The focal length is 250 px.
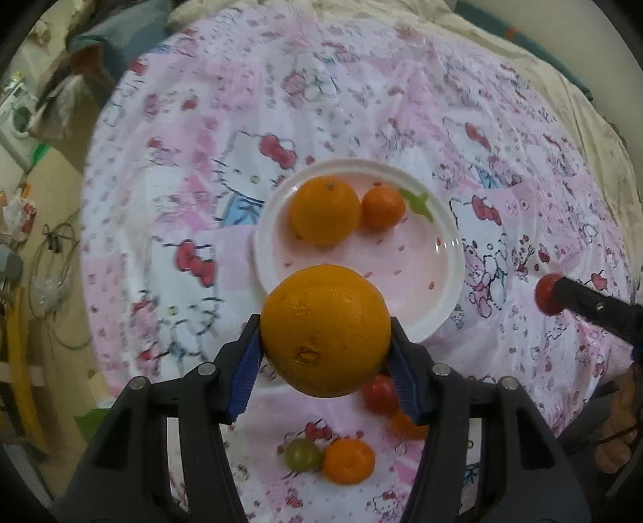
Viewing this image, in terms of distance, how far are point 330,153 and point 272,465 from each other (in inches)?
12.67

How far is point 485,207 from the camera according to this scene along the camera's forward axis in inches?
10.00

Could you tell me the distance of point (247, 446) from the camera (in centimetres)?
15.3

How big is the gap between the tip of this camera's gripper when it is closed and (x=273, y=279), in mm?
83

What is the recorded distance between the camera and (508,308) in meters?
0.224

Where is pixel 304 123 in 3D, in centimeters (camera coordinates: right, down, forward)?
(-2.3, -16.9, 27.9)

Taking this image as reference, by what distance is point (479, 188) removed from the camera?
26.6 centimetres

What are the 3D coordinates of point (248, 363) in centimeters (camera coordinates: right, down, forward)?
(-2.8, 4.0, 8.5)

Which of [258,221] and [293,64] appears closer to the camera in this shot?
[258,221]

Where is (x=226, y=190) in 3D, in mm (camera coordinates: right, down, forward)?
(-98, -69, 233)

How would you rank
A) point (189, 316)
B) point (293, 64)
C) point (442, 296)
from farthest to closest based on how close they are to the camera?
point (293, 64), point (442, 296), point (189, 316)

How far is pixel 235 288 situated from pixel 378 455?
0.197 metres

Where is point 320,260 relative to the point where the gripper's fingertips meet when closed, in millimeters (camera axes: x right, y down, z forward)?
(-2, -32, 103)

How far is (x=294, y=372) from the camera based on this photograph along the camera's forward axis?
0.302ft

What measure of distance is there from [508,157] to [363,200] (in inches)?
11.43

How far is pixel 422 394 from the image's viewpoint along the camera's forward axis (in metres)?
0.065

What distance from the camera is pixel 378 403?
0.172 metres

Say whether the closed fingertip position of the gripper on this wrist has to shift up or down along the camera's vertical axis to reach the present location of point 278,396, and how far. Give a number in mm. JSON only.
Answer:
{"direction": "down", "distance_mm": 79}

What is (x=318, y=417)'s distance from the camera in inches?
6.99

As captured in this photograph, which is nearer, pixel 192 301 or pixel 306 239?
pixel 192 301

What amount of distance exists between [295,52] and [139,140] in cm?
28.5

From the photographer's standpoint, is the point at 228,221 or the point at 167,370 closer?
the point at 167,370

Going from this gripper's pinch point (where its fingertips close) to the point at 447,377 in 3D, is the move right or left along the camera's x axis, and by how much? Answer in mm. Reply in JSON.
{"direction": "right", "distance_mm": 42}

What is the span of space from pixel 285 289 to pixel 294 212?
12.1cm

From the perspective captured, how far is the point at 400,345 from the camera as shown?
0.092 meters

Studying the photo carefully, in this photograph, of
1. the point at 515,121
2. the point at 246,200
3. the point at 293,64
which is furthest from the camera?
the point at 515,121

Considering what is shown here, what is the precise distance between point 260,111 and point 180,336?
0.941 feet
